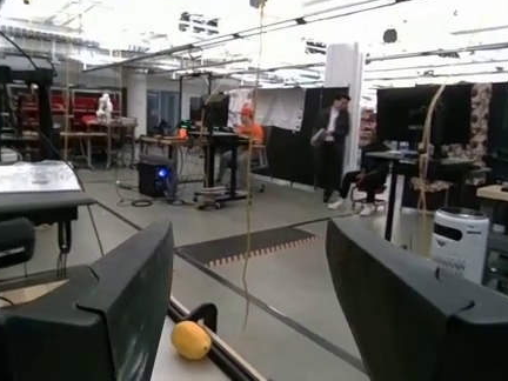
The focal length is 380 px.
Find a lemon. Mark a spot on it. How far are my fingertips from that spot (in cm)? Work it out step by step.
Where the fingertips would meet: pixel (252, 237), depth ~ 10.9 cm
Lemon: pixel (191, 339), depth ~ 53.5 cm
Ahead = object depth - fingertip depth = 53.5 - 10.9 = 42.6 cm
Right of the fingertips ~ -4.5 cm
Down from the fingertips ~ 21.5 cm
Straight-line distance = sqrt(ahead**2 + right**2 + down**2) = sqrt(42.6**2 + (-4.5)**2 + 21.5**2) = 47.9 cm
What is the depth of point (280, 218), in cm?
430.6
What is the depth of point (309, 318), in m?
2.269
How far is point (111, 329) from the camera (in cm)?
6.2
